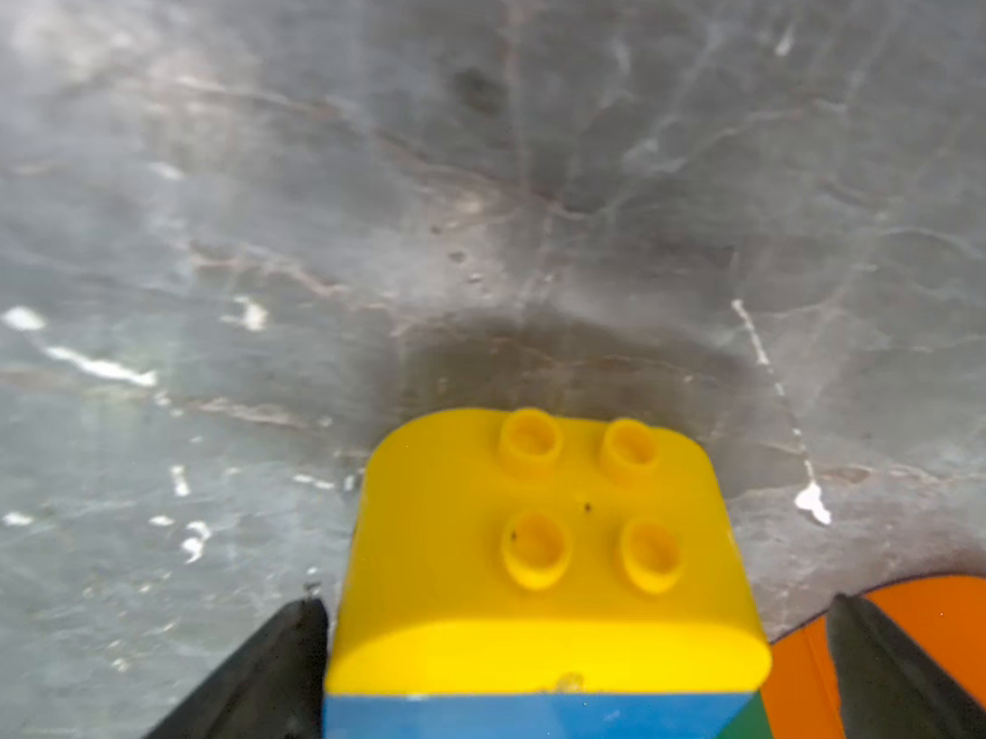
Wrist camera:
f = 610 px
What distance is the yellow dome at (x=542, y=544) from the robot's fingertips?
1.0 inches.
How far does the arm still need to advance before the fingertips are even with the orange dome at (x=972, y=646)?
1.1 inches.
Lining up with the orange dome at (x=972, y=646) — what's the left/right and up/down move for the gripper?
3.5 inches right, 1.7 inches down.
